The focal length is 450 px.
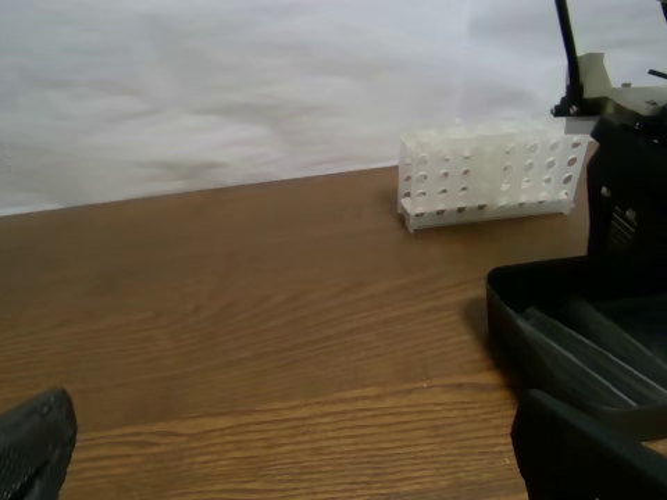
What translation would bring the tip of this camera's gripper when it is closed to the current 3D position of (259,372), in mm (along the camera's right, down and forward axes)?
(-46, 54, 227)

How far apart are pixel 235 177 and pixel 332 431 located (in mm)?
424

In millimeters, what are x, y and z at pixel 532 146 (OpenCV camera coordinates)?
(196, -102, 463)

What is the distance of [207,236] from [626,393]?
0.397 meters

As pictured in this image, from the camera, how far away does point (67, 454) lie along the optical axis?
0.090 m

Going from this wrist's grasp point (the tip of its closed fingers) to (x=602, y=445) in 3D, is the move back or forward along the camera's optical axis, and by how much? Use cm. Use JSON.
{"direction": "back", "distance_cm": 2.0}

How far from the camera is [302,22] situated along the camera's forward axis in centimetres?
53.5

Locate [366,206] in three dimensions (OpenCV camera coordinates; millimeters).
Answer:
(38, -52, 544)

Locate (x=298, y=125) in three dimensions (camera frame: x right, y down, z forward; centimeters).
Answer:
(-4.8, -16.6, 59.7)

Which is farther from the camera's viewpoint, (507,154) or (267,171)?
(267,171)

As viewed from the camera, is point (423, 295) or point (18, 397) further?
point (423, 295)

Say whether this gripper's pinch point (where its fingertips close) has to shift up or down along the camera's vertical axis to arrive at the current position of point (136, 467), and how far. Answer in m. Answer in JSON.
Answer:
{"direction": "down", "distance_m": 0.096}

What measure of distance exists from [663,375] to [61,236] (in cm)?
59.1

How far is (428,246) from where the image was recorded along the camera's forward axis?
18.16 inches

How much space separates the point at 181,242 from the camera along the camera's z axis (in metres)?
0.493

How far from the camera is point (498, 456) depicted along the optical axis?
26.4 cm

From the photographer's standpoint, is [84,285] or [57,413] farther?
[84,285]

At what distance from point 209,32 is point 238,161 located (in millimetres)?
164

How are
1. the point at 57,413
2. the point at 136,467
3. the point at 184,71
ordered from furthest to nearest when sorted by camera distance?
the point at 184,71 → the point at 136,467 → the point at 57,413

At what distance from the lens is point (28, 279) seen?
44.4 centimetres

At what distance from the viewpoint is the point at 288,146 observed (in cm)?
60.9

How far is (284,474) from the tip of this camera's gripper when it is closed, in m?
0.186

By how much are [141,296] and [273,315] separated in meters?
0.135

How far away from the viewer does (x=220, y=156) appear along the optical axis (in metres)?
0.600

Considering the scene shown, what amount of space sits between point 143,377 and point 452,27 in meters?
0.529

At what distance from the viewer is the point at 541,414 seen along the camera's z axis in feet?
0.297

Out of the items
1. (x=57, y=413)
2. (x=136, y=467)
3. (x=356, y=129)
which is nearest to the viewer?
(x=57, y=413)
